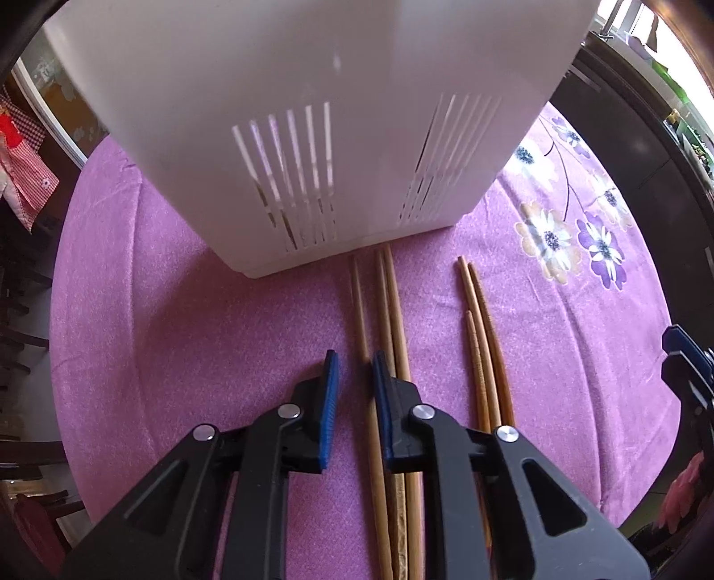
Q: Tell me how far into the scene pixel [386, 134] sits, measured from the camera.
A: 6.8 centimeters
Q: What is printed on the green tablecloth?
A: The tablecloth is purple, not green, and it has flowers printed on it.
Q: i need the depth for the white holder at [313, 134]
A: 6.1 centimeters
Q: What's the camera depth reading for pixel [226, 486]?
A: 6.0 centimeters
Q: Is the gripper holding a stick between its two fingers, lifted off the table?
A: No, nothing is lifted.
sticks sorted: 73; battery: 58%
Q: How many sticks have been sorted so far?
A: So far, 73 sticks have been sorted.
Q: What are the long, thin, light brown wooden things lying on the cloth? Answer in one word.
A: Sticks
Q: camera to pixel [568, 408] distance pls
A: 12.1 centimeters
